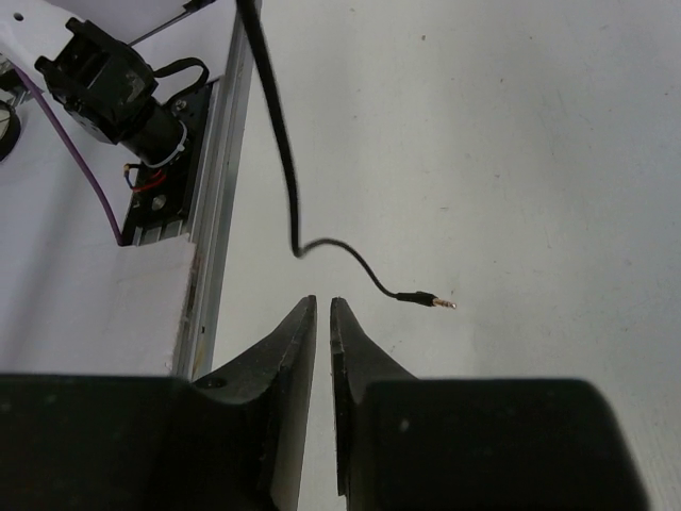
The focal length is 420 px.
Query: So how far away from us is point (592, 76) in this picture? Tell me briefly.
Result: 30.6 centimeters.
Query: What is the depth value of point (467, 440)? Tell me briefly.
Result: Depth: 3.1 centimeters.
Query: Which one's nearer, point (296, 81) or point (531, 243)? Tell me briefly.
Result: Pretty sure it's point (531, 243).
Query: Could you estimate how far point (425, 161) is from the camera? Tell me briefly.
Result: I'd estimate 33.7 centimeters.
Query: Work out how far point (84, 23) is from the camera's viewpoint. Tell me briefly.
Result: That's 36.4 centimeters.
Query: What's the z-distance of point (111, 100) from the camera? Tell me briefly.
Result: Its depth is about 38.2 centimeters.
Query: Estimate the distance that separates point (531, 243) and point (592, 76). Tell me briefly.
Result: About 14.4 centimeters apart.
